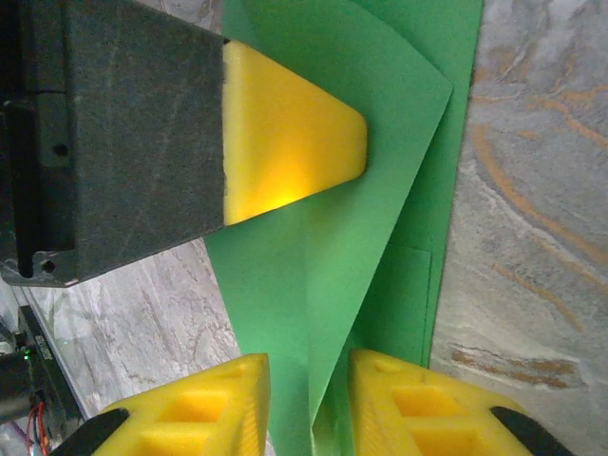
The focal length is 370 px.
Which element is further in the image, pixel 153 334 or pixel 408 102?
pixel 153 334

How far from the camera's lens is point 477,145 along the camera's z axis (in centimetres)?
7.9

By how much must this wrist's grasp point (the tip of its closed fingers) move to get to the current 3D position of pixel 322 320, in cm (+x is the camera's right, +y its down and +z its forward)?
(0.4, -0.9, 1.5)

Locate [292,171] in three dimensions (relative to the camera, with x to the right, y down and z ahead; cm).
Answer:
(-0.3, -1.2, 7.8)

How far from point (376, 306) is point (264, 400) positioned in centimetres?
3.6

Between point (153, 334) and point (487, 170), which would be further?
point (153, 334)

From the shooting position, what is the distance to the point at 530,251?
2.85 inches

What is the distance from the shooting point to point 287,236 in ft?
0.394

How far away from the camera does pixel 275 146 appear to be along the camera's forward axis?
0.075 metres

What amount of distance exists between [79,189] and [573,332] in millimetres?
98

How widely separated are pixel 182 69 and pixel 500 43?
0.207 ft

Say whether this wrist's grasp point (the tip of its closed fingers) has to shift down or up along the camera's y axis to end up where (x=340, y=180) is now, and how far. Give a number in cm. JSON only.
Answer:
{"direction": "up", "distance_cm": 4.7}

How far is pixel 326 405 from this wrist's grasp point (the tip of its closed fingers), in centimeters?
2.5

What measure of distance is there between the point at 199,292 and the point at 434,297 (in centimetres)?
10.6

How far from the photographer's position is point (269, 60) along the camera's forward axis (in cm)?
7.2

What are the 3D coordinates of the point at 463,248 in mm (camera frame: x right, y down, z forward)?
(35, 4, 82)

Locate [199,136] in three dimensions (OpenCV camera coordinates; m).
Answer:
(-0.020, -0.018, 0.070)

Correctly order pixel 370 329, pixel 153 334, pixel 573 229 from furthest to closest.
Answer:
pixel 153 334 → pixel 370 329 → pixel 573 229

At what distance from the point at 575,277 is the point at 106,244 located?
90 mm

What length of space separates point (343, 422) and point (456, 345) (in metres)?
0.045

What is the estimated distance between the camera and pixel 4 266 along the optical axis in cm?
8.0

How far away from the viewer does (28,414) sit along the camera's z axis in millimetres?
348

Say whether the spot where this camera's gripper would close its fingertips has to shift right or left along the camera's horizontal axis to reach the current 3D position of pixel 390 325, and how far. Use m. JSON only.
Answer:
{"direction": "right", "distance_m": 0.021}

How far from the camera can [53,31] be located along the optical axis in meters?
0.070

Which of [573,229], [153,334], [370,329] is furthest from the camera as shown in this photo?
[153,334]

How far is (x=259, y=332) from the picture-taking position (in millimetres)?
131
